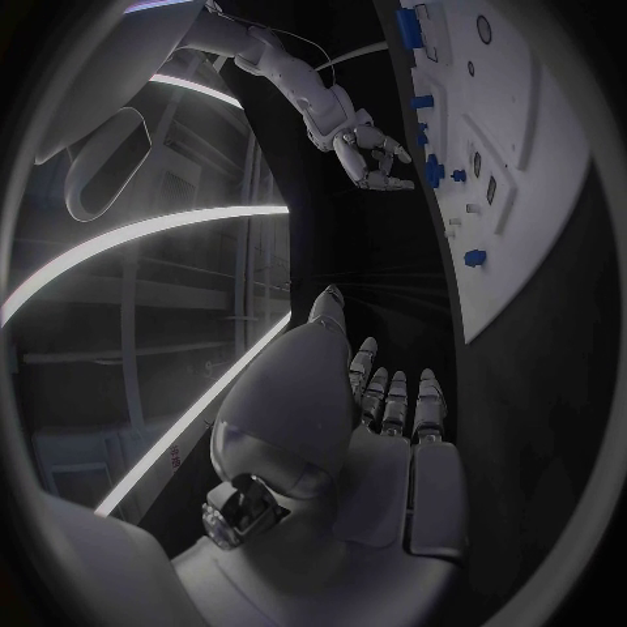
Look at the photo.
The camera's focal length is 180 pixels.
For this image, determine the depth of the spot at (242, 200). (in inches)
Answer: about 97.8 in
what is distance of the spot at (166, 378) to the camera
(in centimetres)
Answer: about 152.3 cm
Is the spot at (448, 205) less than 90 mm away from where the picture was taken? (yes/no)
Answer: no
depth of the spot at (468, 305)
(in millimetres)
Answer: about 193 mm
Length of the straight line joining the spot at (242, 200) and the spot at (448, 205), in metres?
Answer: about 2.955 m
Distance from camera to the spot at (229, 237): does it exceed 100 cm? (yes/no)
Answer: yes
